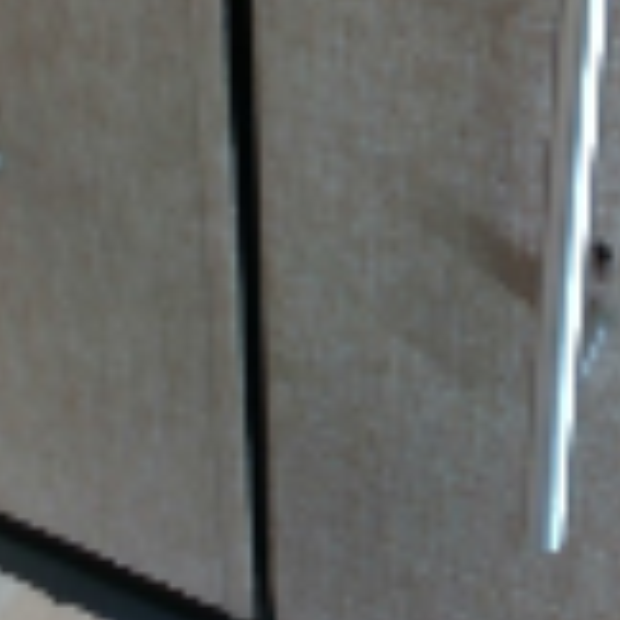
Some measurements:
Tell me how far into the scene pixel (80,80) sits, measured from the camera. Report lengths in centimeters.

31.9 centimeters

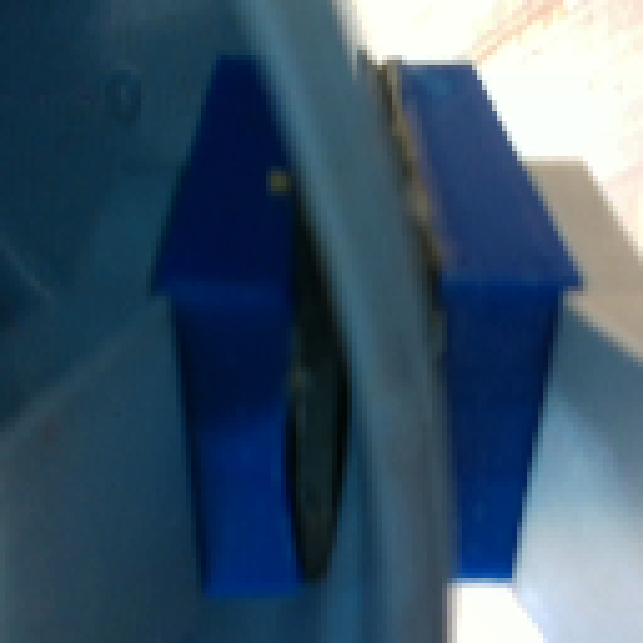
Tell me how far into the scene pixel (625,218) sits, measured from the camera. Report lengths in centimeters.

29.1 centimeters

